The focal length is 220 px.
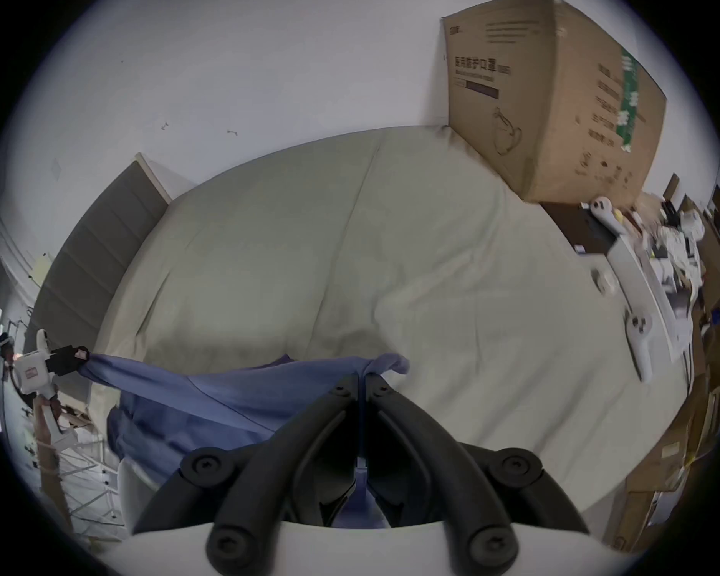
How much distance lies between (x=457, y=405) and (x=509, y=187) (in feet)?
1.64

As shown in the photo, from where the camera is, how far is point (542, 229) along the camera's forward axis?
1.077 feet

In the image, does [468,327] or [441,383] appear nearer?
[441,383]

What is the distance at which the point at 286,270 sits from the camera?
0.37m

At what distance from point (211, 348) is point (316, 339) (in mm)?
196

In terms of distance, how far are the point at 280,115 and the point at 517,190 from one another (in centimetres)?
88.8

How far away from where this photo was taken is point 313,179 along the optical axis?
21.32 inches

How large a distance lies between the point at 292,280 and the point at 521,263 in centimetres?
38.6

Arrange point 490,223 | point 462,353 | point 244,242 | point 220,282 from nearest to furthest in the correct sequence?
point 462,353 < point 490,223 < point 220,282 < point 244,242

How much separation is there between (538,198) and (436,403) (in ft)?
1.63

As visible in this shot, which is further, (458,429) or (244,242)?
(244,242)

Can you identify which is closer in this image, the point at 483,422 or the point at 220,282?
the point at 483,422

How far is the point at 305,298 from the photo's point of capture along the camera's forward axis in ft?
1.08

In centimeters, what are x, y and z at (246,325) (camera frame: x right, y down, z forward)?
(-18.3, 6.1, 32.0)

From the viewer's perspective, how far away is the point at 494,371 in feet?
0.73

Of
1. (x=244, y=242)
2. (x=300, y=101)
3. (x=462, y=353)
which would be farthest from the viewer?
(x=300, y=101)

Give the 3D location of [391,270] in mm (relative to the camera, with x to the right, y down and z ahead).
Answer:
(47, -27, 330)

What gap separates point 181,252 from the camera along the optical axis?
50.0 cm

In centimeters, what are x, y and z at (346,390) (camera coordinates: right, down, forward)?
(-0.6, 4.6, 9.1)

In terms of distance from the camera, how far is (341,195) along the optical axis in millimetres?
470

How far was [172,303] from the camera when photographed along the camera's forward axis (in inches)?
15.29

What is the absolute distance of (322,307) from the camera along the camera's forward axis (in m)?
0.32

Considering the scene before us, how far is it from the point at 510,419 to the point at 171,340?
58.5cm
